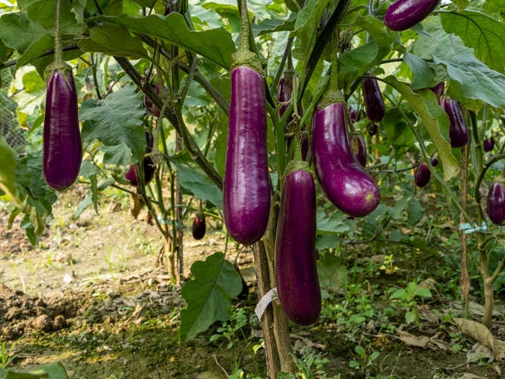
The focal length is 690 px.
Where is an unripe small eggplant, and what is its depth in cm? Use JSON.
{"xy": [62, 133], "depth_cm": 85.9}
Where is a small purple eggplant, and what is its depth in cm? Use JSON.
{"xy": [455, 122], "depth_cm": 131.5}
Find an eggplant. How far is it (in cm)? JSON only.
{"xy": [246, 159], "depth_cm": 79.4}
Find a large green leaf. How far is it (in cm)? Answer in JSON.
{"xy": [180, 34], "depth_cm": 86.6}
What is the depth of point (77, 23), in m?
0.950
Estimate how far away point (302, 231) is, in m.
0.860
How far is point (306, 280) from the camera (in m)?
0.855
